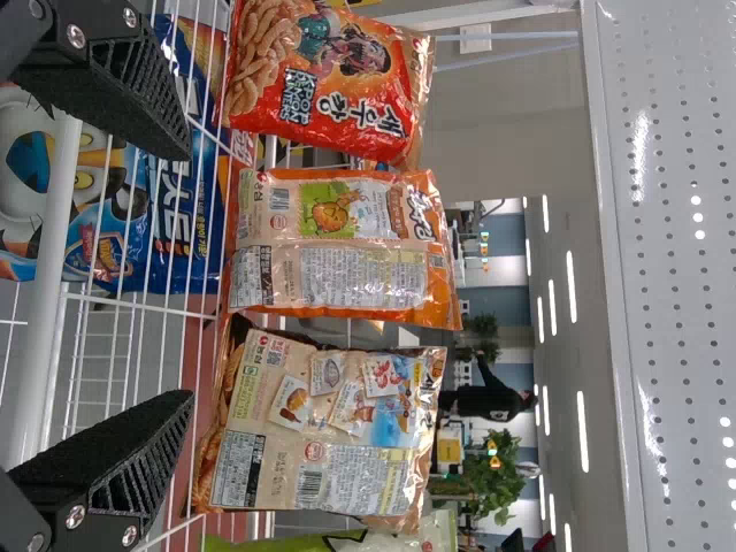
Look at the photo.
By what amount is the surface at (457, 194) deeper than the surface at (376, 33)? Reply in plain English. My estimate is 169.1 cm.
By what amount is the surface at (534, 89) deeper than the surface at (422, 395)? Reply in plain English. My estimate is 121.5 cm.
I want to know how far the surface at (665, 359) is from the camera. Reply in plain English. 38.2 cm.
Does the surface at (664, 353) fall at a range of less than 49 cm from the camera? Yep
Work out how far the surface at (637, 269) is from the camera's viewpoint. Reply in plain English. Approximately 40.0 cm.
